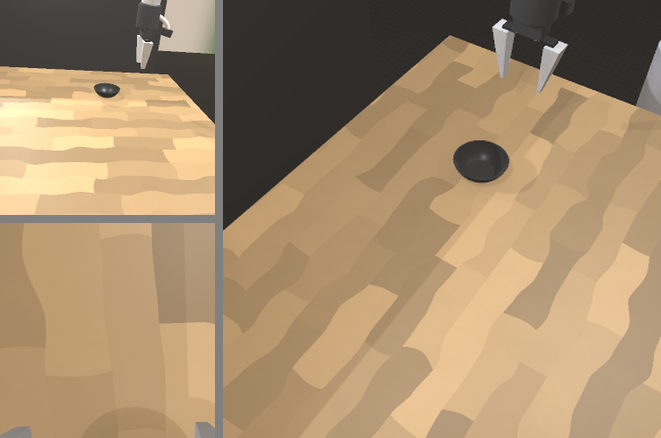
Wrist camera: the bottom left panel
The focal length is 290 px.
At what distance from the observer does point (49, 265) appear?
232mm

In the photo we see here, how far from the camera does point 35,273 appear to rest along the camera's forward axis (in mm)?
235

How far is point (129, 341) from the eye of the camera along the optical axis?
23.0 cm

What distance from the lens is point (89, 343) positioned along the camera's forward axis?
236 mm

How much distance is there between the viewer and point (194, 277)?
0.213m
